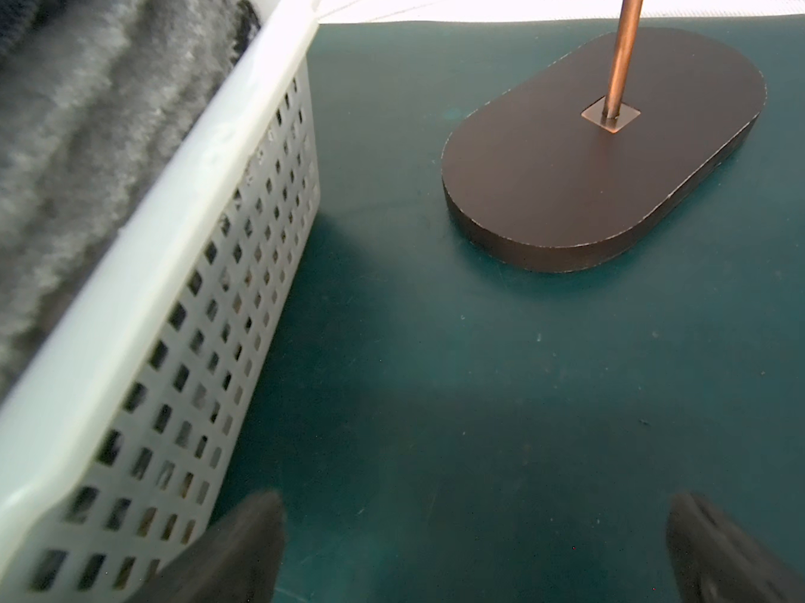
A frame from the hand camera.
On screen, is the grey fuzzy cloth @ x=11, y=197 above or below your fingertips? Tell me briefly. In the 2D image, the grey fuzzy cloth @ x=11, y=197 is above the fingertips.
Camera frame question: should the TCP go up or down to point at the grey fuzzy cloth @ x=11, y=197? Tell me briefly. Up, toward the grey fuzzy cloth @ x=11, y=197.
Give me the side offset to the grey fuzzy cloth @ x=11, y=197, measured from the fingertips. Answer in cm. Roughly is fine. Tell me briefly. Roughly 9cm left for the grey fuzzy cloth @ x=11, y=197.
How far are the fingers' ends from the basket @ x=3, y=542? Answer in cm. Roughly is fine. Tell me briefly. 8cm in a straight line.
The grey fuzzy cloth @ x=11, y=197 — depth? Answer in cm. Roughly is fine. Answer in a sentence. The grey fuzzy cloth @ x=11, y=197 sits about 8cm away.
